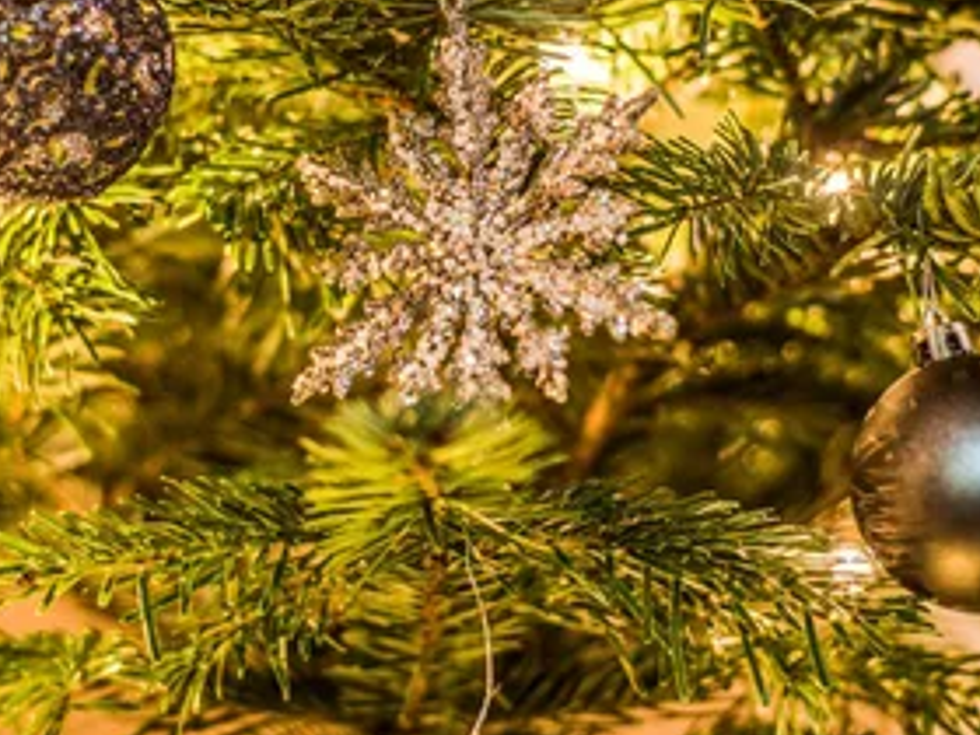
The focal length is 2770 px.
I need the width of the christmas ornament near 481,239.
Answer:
8.3 centimetres.
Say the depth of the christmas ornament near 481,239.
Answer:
56.8 centimetres.
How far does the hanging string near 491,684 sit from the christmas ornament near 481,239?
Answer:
9.0 centimetres.
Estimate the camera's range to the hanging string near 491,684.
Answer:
56.3 centimetres.
